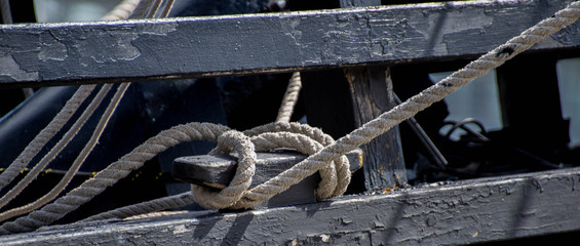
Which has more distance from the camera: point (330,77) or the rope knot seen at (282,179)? Point (330,77) lies farther out.
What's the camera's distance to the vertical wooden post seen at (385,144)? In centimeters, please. 129.4 centimeters.
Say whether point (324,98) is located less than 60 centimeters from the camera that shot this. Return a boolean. False
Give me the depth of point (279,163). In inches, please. 43.7 inches from the camera.
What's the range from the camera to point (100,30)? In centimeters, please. I'd estimate 110.2 centimeters.
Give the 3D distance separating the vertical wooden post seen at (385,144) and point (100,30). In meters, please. Close to 0.494 meters.
